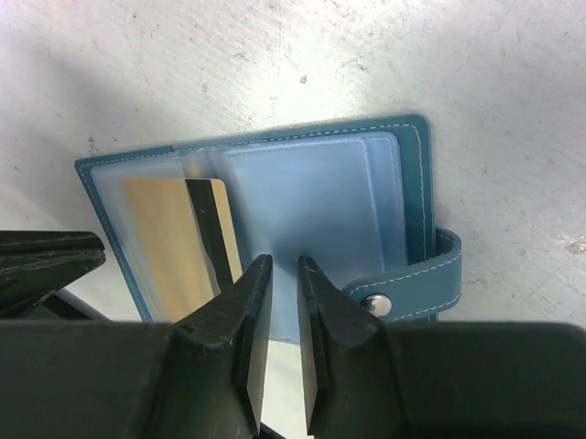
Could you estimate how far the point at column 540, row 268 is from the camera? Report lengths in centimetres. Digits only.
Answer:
12.3
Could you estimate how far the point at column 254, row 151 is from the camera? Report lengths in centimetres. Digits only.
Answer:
13.9
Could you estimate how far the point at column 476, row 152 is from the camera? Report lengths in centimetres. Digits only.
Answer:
11.4
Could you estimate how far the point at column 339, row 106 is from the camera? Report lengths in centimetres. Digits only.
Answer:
12.3
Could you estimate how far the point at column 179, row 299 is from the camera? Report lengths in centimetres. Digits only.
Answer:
18.4
